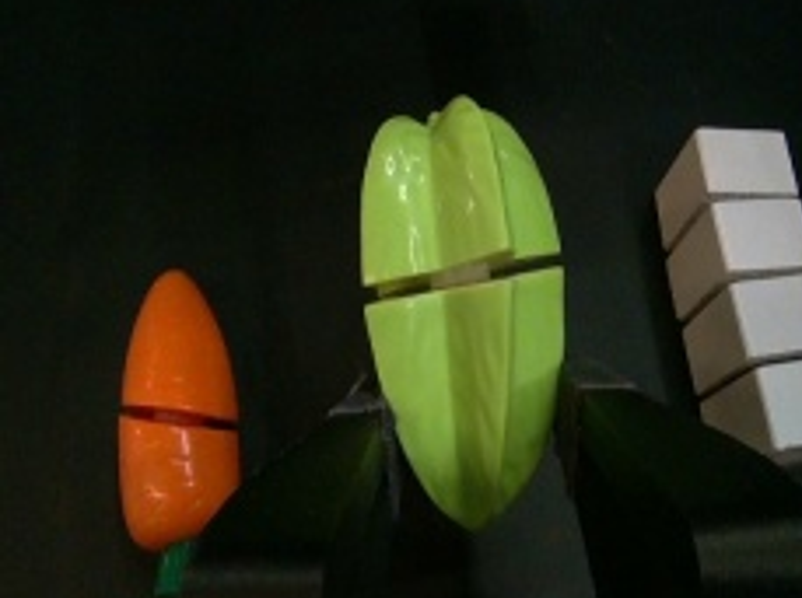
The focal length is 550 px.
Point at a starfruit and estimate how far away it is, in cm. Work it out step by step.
Position in the image: (460, 232)
Edges: (366, 320), (561, 305)
Apparent size = √((561 - 366)² + (320 - 305)²) = 196 px
Real size ≈ 4.4 cm
Depth = focal length × real size / apparent size = 550 × 4.4 / 196 = 12.3 cm
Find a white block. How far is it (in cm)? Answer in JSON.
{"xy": [744, 326], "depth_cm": 18.1}
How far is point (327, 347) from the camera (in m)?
0.200
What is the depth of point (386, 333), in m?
0.119
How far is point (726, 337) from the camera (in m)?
0.189
